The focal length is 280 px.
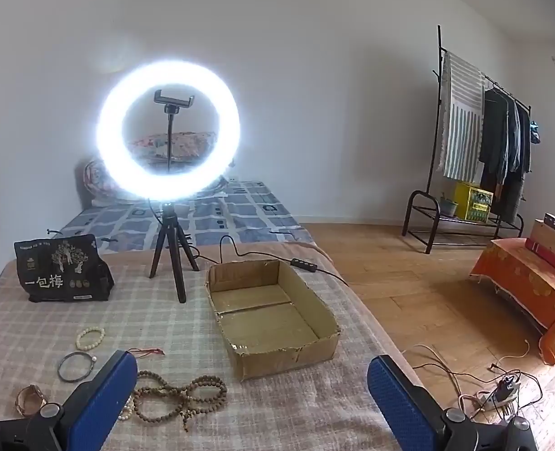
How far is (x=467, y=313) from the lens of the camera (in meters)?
1.105

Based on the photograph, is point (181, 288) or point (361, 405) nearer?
point (361, 405)

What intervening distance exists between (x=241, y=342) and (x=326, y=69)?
1868mm

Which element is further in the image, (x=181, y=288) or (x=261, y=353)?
(x=181, y=288)

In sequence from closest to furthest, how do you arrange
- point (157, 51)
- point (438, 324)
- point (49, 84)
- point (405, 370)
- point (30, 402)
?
point (30, 402) → point (405, 370) → point (49, 84) → point (438, 324) → point (157, 51)

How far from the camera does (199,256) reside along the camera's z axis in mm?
725

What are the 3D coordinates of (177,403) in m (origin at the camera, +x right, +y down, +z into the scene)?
(-0.134, 0.239, 0.303)

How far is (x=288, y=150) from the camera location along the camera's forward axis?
187.6 cm

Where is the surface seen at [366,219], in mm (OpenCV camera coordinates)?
(727, -65, 2194)

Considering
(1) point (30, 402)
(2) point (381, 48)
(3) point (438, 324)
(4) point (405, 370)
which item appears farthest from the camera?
(2) point (381, 48)

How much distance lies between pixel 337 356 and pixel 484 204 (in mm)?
2185

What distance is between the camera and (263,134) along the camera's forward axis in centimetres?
180.2

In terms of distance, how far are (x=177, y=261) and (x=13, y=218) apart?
65.6cm

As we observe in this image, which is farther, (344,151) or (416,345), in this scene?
(344,151)

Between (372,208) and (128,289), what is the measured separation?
1.981 meters

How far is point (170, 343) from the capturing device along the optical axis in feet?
1.360

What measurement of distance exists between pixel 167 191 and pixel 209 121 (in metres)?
1.315

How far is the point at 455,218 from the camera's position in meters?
1.854

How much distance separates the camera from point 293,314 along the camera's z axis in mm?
517

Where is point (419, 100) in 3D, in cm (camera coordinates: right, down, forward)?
(117.3, -106.3, 191.7)

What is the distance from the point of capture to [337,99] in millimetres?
1813

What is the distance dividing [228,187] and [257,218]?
56.3cm

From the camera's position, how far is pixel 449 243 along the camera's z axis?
1.977 meters
